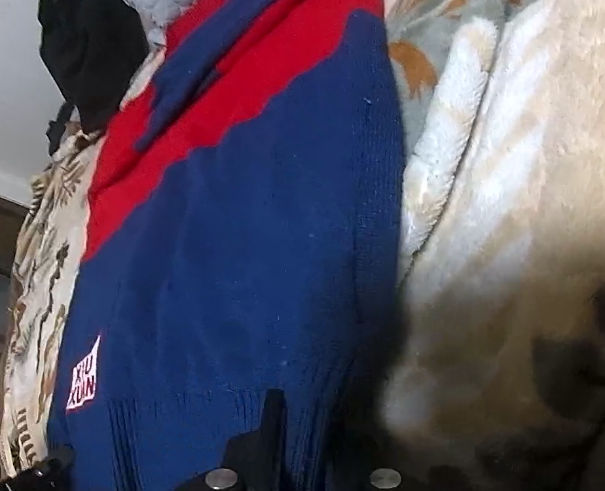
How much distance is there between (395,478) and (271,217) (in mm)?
113

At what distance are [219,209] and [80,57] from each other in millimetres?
656

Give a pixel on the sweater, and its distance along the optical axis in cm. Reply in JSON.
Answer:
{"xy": [250, 198], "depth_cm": 18.4}

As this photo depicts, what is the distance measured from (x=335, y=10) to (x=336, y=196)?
147 mm

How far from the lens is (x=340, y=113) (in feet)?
0.503

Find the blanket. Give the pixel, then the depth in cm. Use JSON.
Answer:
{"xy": [583, 159], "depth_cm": 7.8}

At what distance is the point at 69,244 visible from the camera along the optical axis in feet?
1.759

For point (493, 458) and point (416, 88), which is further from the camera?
point (416, 88)

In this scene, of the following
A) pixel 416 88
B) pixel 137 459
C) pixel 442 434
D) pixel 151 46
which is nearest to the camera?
pixel 442 434

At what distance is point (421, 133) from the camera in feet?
0.414

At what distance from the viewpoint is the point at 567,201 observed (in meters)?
0.080

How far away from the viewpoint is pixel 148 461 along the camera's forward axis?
176 millimetres

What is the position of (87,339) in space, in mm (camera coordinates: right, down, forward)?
(-179, 74, 295)

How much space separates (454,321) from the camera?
99 mm

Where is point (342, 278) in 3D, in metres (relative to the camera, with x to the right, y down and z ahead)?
(0.012, 0.010, 0.120)

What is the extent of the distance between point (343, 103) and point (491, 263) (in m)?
0.091

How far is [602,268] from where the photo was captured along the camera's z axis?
71 millimetres

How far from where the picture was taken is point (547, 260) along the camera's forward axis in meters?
0.082

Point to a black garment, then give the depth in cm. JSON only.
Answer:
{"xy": [87, 28], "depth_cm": 58.7}

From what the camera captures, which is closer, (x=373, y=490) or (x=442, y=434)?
(x=373, y=490)
